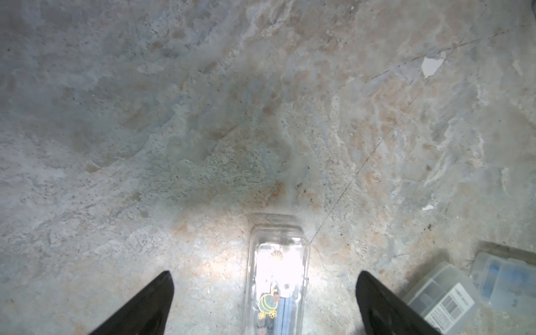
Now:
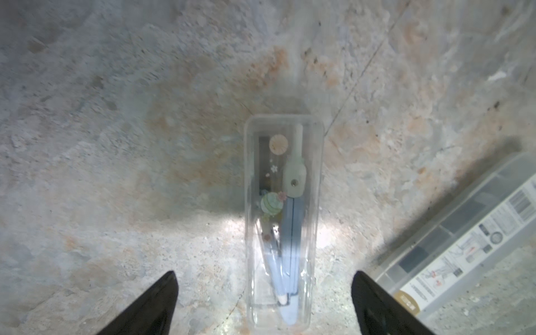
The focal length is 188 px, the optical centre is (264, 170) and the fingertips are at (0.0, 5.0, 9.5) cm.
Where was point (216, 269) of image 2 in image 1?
out of view
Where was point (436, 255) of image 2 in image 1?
out of view
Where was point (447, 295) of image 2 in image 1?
out of view
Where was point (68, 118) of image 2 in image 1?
[105, 221]
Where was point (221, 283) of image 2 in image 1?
out of view
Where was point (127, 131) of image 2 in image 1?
[153, 233]
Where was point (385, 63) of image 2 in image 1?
[353, 195]
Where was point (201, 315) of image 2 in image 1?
out of view
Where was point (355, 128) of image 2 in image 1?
[332, 239]
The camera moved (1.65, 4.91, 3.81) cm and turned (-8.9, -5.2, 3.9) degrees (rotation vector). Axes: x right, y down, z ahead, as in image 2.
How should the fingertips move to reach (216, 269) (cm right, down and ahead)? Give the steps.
In image 1: out of view, so can't triangulate
Depth ~ 13.6 cm
Right of the camera ~ -3.4 cm
Down from the camera ~ 6.7 cm
Offset = (right, down, depth) - fingertips = (-3.4, 6.7, 13.6) - (0.0, 5.0, 9.5) = (-3.4, 1.7, 4.1) cm
Between the fingers? no
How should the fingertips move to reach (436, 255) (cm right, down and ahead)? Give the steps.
In image 1: out of view, so can't triangulate
Depth ~ 11.8 cm
Right of the camera ~ 10.9 cm
Down from the camera ~ 5.0 cm
Offset = (right, down, depth) - fingertips = (10.9, 5.0, 11.8) - (0.0, 5.0, 9.5) = (10.9, 0.0, 2.3) cm
Between the fingers? no
